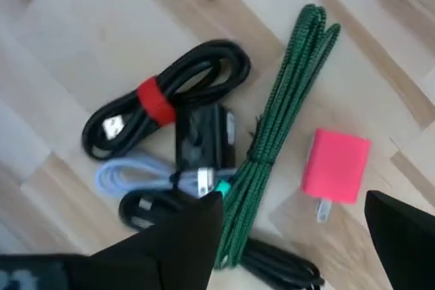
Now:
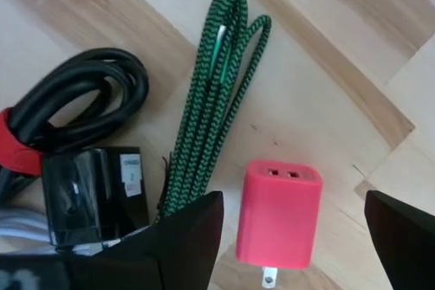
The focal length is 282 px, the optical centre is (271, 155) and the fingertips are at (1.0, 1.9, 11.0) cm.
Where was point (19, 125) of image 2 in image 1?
[164, 86]
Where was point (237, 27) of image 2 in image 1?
[317, 30]
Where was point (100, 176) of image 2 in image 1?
[214, 125]
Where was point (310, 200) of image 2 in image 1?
[360, 153]
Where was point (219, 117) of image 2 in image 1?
[301, 90]
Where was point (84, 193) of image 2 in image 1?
[203, 135]
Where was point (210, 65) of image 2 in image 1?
[298, 54]
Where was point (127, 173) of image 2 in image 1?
[229, 127]
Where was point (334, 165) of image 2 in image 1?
[376, 137]
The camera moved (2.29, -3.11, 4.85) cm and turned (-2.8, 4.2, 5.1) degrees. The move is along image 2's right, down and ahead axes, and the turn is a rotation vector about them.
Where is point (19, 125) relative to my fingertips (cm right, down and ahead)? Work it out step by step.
In image 1: (164, 86)
Lens distortion: small
With the camera's turn undone = (164, 86) rotated by (2.8, -4.2, -5.1) degrees = (131, 80)
Shift in x = 131 - 19 = 112 px
Pixels from centre = 131 - 271 = -140 px
Depth = (focal length × move right - pixels from centre × move ahead) / shift = (282 × 2.29 - (-140) × 4.85) / 112 = (645.78 - (-679)) / 112 = 1324.78 / 112 = 11.8 cm
Right of the camera ≈ -10.7 cm
Down from the camera ≈ -1.3 cm
From the fingertips = (right, down, depth) - fingertips = (-10.7, -1.3, 11.8) - (1.0, 1.9, 11.0) = (-11.7, -3.2, 0.8) cm
If I closed now, would that point be between the fingertips? no
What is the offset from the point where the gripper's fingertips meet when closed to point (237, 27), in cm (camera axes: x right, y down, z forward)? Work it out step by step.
In image 1: (317, 30)
Lens distortion: small
With the camera's turn undone = (317, 30) rotated by (2.8, -4.2, -5.1) degrees = (285, 11)
Shift in x = 285 - 237 = 48 px
Pixels from centre = 285 - 271 = 14 px
Depth = (focal length × move right - pixels from centre × move ahead) / shift = (282 × 2.29 - 14 × 4.85) / 48 = (645.78 - 67.9) / 48 = 577.88 / 48 = 12.0 cm
Right of the camera = (x - centre x) × depth / focal length = (237 - 271) × 12.0 / 282 = -1.4 cm
Down from the camera = (y - centre y) × depth / focal length = (27 - 155) × 12.0 / 282 = -5.4 cm
From the fingertips = (right, down, depth) - fingertips = (-1.4, -5.4, 12.0) - (1.0, 1.9, 11.0) = (-2.4, -7.3, 1.0) cm
If I closed now, would that point be between the fingertips? no
